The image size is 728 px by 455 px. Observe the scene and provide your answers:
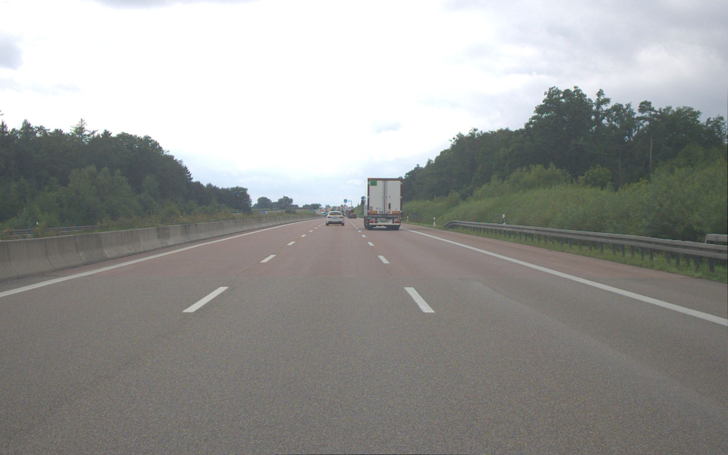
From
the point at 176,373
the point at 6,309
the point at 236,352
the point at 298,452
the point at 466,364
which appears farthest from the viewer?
the point at 6,309

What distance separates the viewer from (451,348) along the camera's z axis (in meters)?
14.2

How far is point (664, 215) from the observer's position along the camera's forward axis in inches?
1853

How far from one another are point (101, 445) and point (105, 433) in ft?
1.54

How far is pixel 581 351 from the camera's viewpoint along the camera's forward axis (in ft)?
46.2

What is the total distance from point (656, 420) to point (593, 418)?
468 millimetres

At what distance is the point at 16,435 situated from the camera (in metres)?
8.78

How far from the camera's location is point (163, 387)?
11.1m

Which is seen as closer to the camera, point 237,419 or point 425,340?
point 237,419

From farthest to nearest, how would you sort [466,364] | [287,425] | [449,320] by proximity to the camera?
1. [449,320]
2. [466,364]
3. [287,425]

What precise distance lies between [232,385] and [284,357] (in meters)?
2.26

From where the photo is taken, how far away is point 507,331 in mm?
16430

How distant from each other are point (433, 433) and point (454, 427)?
25cm

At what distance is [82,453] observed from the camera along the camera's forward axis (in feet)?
26.7

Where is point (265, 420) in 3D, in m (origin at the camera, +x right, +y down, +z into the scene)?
(-0.70, 1.43, 9.47)

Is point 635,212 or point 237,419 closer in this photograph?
point 237,419

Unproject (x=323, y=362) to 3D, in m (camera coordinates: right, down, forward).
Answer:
(-0.38, 1.39, 13.02)

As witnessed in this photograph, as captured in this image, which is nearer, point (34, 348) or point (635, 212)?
point (34, 348)

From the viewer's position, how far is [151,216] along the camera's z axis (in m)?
47.9

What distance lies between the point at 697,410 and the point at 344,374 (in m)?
3.42

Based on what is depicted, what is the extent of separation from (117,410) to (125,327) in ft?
22.4

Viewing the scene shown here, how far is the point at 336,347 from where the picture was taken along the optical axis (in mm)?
14274

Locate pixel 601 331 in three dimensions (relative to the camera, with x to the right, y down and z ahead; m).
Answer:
(3.02, 1.36, 16.33)
